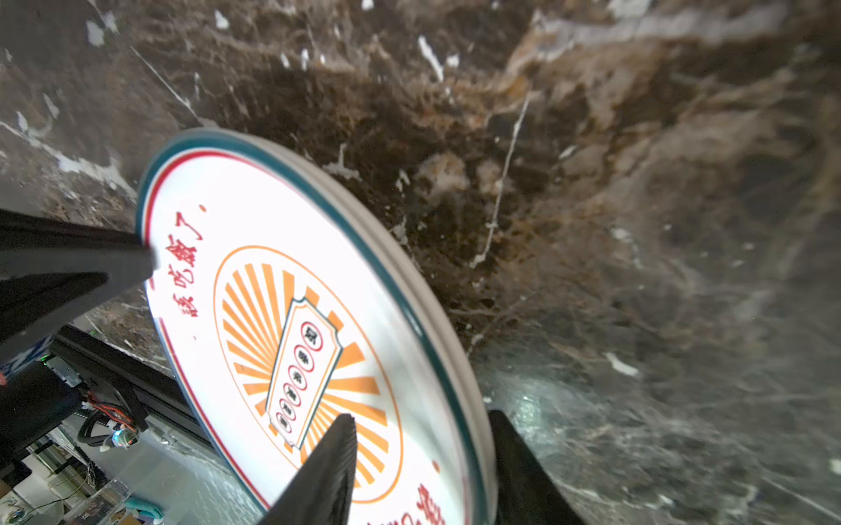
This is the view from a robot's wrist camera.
In this picture, how far from the camera is the plate located at (305, 329)? I need it in m. Leave out the unit. 0.112
Lateral offset direction of the plate located at (305, 329) relative to the TCP: left or right? left
